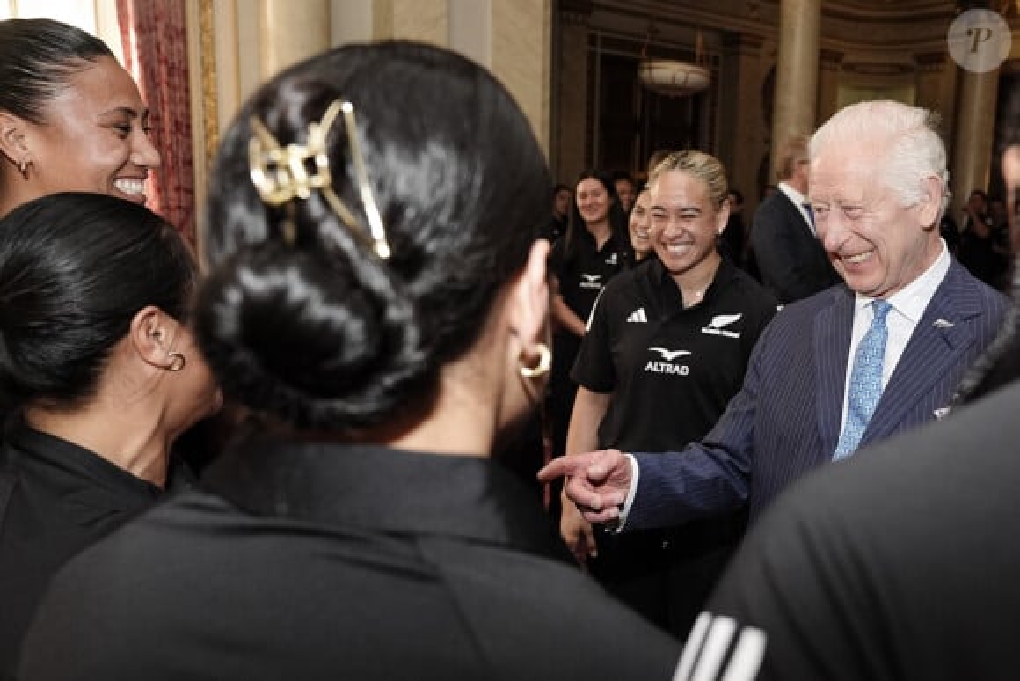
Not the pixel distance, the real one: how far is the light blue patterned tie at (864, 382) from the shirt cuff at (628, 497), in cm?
~37 centimetres
